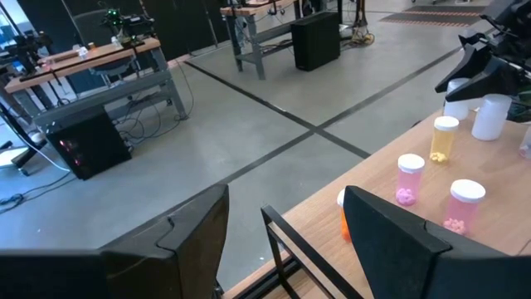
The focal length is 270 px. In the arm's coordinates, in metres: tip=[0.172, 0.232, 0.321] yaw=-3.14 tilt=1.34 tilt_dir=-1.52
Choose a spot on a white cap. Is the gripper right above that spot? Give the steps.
White cap: at (467, 190)
Spot straight below the gripper: below the image
Gap right in the image ≈ 0.159 m
Gap up in the image ≈ 0.111 m
Image right, in the arm's axes = (cos(yaw), sin(yaw)) = (cos(-3.14), sin(-3.14)) = (-1.000, -0.002)
Image up, in the arm's axes = (-sin(yaw), cos(yaw)) = (0.002, -1.000)
Move = gap right × image right + gap up × image up = 0.159 × (-1.000, -0.002) + 0.111 × (0.002, -1.000) = (-0.159, -0.111) m
Goal = tip + move = (0.172, 0.232) + (-0.159, -0.111) = (0.013, 0.121) m
Length of the move = √((-0.159)² + (-0.111)²) = 0.194 m
Lined up (within 0.02 m)? 0.194 ≥ 0.02, so no
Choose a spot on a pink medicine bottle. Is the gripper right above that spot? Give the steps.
Pink medicine bottle: at (410, 161)
Spot straight below the gripper: below the image
Gap right in the image ≈ 0.128 m
Gap up in the image ≈ 0.164 m
Image right, in the arm's axes = (cos(yaw), sin(yaw)) = (cos(-3.14), sin(-3.14)) = (-1.000, -0.002)
Image up, in the arm's axes = (-sin(yaw), cos(yaw)) = (0.002, -1.000)
Move = gap right × image right + gap up × image up = 0.128 × (-1.000, -0.002) + 0.164 × (0.002, -1.000) = (-0.128, -0.164) m
Goal = tip + move = (0.172, 0.232) + (-0.128, -0.164) = (0.044, 0.068) m
Length of the move = √((-0.128)² + (-0.164)²) = 0.208 m
Lined up (within 0.02 m)? 0.208 ≥ 0.02, so no
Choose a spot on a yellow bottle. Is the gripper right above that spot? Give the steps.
Yellow bottle: at (446, 123)
Spot straight below the gripper: below the image
Gap right in the image ≈ 0.201 m
Gap up in the image ≈ 0.229 m
Image right, in the arm's axes = (cos(yaw), sin(yaw)) = (cos(-3.14), sin(-3.14)) = (-1.000, -0.002)
Image up, in the arm's axes = (-sin(yaw), cos(yaw)) = (0.002, -1.000)
Move = gap right × image right + gap up × image up = 0.201 × (-1.000, -0.002) + 0.229 × (0.002, -1.000) = (-0.201, -0.229) m
Goal = tip + move = (0.172, 0.232) + (-0.201, -0.229) = (-0.029, 0.003) m
Length of the move = √((-0.201)² + (-0.229)²) = 0.305 m
Lined up (within 0.02 m)? 0.305 ≥ 0.02, so no
